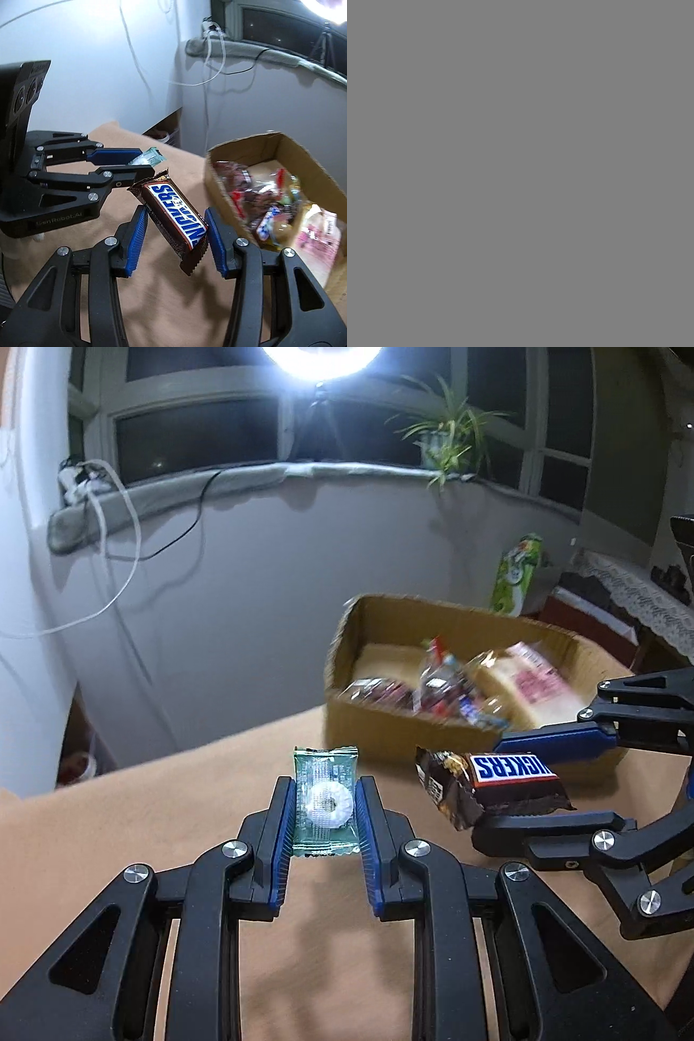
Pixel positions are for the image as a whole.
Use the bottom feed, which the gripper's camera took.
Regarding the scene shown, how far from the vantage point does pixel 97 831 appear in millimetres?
167

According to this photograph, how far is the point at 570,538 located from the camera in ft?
3.068

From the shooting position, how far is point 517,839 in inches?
3.78

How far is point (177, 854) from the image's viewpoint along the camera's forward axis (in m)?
0.169

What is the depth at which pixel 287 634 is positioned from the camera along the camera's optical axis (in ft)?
2.219

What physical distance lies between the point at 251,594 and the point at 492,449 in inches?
68.94

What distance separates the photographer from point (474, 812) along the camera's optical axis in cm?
9.8

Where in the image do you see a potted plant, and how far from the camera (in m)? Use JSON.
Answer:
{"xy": [444, 444], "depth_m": 0.506}

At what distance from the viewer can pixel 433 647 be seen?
255mm

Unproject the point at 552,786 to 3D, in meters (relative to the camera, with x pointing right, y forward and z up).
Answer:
(0.085, 0.112, -0.037)

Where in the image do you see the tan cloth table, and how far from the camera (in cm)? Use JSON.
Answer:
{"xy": [145, 839], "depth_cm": 17.3}

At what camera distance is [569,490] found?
1.450 m

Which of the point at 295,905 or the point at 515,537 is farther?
the point at 515,537

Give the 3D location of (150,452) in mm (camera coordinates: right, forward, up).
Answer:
(-398, 453, 516)

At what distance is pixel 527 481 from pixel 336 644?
2.192m

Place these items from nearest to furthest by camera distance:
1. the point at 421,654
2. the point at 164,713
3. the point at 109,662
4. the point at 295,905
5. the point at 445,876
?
the point at 445,876 < the point at 295,905 < the point at 421,654 < the point at 109,662 < the point at 164,713

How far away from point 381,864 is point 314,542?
0.612 metres

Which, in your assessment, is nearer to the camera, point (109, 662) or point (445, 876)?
point (445, 876)

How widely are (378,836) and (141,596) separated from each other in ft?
1.908

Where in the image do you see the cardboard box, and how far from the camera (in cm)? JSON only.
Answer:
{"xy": [380, 721], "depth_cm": 20.3}

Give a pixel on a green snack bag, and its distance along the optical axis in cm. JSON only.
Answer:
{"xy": [520, 571], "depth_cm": 80.6}

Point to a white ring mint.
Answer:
(326, 802)
